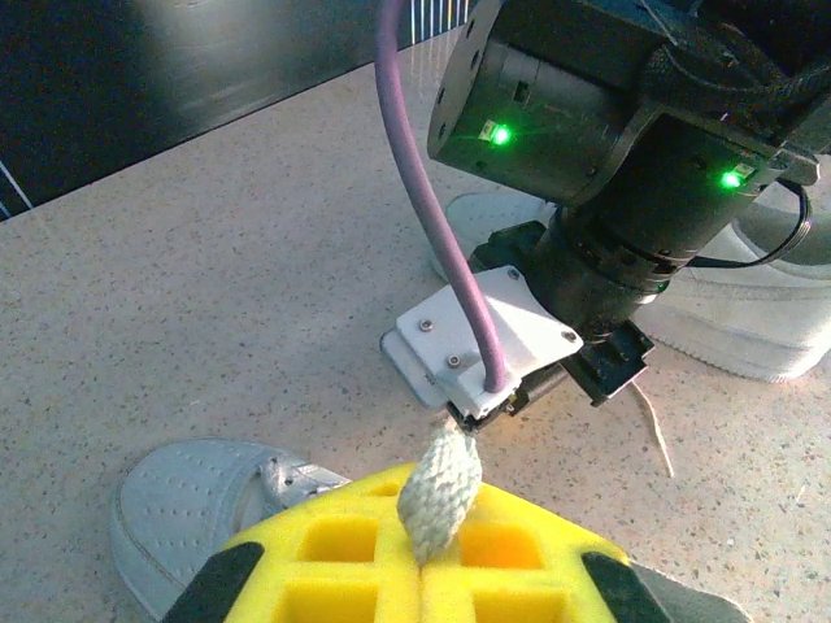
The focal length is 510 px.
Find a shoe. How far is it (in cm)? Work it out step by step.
Pixel: (195, 492)
Opposite edges: (116, 564), (275, 448)
Span in the image = √((275 − 116)² + (564 − 448)²) = 197 px
True span ≈ 9.2 cm
Distance from the camera = focal length × true span ÷ span in the image = 510 × 9.2 ÷ 197 = 23.8 cm
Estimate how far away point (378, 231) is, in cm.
43.8
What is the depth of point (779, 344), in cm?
31.2
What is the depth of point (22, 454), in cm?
30.2
